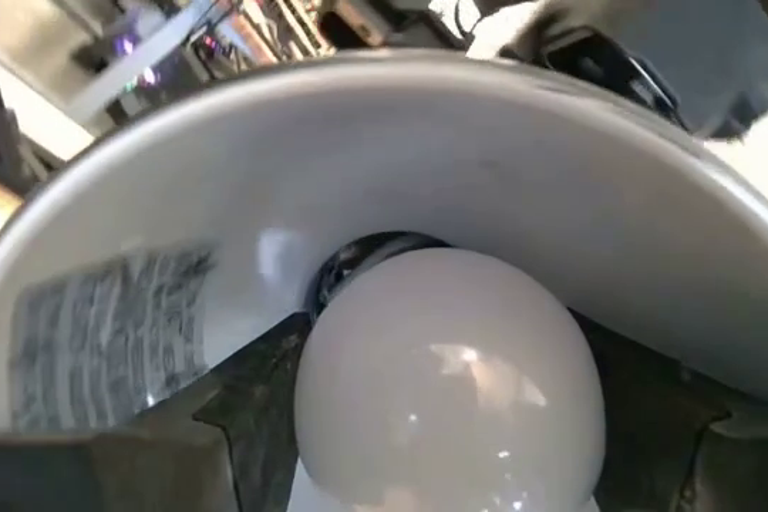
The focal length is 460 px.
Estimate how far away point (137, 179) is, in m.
0.07
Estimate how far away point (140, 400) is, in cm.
9.3
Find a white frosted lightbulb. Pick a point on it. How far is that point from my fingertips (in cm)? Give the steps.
Where the fingertips would meet: at (429, 331), depth ≈ 10.9 cm
White frosted lightbulb: at (450, 391), depth ≈ 7.4 cm
Forward = object depth − fingertip depth = 7.4 − 10.9 = -3.5 cm
Right of the fingertips ≈ 0.0 cm
Down from the fingertips ≈ 0.4 cm
Straight-line distance = √(forward² + right² + down²) = √((-3.5)² + 0.0² + 0.4²) = 3.5 cm
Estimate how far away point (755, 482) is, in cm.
5.2
